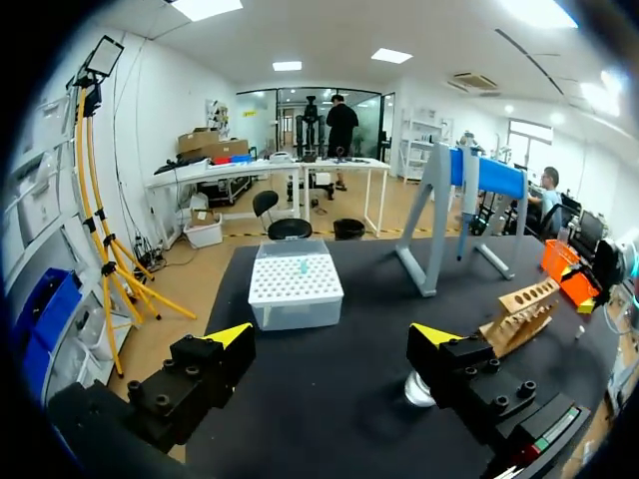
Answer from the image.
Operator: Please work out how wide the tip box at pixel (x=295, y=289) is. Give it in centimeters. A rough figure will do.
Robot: 13
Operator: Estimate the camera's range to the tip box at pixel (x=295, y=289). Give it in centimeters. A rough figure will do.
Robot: 28
